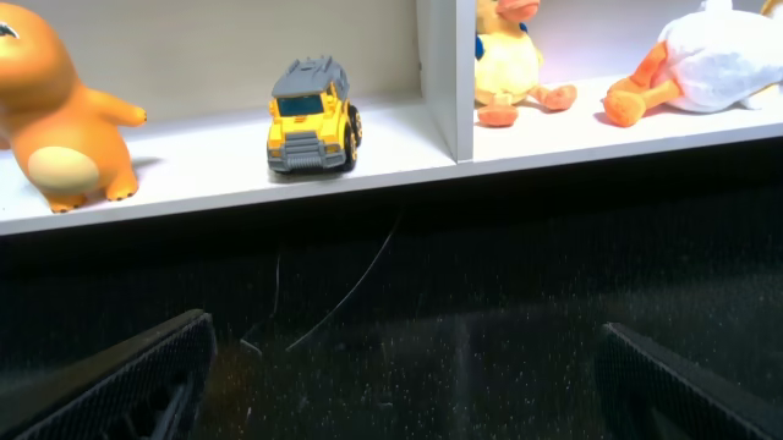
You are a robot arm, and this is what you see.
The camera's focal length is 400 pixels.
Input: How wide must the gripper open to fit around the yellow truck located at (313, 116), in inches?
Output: About 2.6 in.
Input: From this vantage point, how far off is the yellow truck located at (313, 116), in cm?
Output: Looks like 29.2 cm.
